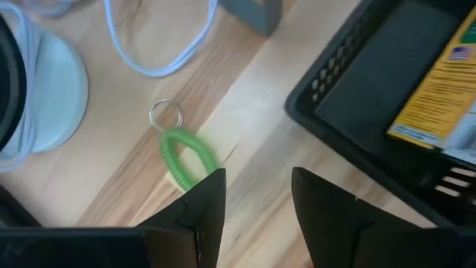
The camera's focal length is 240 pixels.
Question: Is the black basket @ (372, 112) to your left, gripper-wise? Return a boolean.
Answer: False

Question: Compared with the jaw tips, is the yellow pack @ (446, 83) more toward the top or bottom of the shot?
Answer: Top

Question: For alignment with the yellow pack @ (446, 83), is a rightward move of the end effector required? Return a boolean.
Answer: True

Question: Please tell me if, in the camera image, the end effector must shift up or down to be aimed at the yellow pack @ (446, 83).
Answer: Up

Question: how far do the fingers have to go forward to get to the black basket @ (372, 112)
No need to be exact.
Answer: About 6 centimeters

